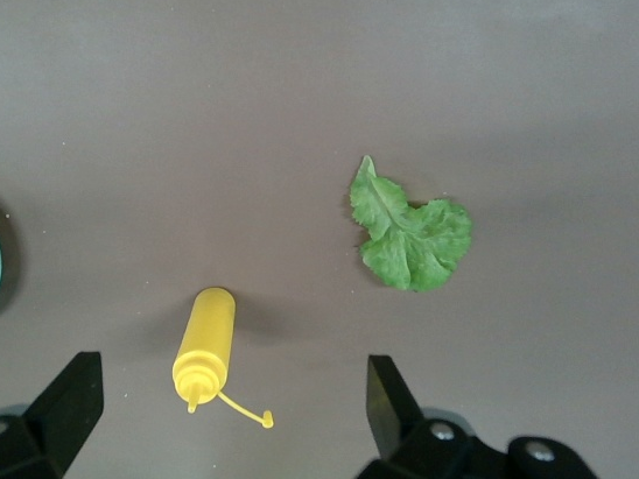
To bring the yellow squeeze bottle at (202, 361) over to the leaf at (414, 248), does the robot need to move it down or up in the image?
up
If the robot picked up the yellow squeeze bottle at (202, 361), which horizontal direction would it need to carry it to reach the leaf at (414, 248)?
right
